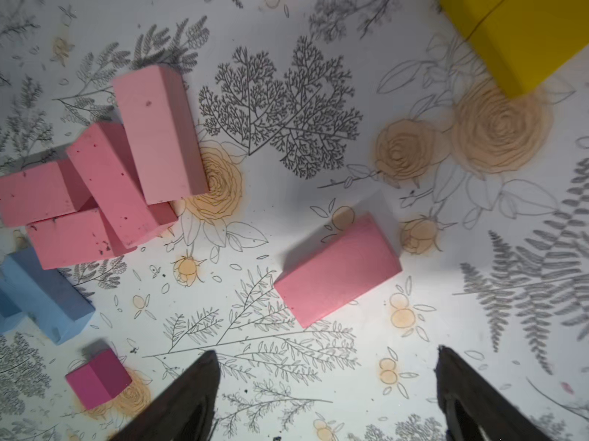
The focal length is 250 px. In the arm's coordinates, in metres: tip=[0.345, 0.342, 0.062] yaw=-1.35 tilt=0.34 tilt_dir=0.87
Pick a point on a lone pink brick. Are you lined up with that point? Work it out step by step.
Lone pink brick: pixel (338, 271)
Spot straight below the gripper: (340, 314)
Offset right in the image ≈ -0.001 m
Offset up in the image ≈ 0.022 m
Image right, in the arm's axes = (cos(yaw), sin(yaw)) = (cos(-1.35), sin(-1.35)) = (0.219, -0.976)
Image up, in the arm's axes = (-sin(yaw), cos(yaw)) = (0.976, 0.219)
Move = offset right × image right + offset up × image up = -0.001 × (0.219, -0.976) + 0.022 × (0.976, 0.219) = (0.021, 0.006) m
Goal = tip + move = (0.345, 0.342) + (0.021, 0.006) = (0.366, 0.348) m
Length of the move = √(0.021² + 0.006²) = 0.022 m
Lined up (within 0.02 m)? 0.022 ≥ 0.02, so no
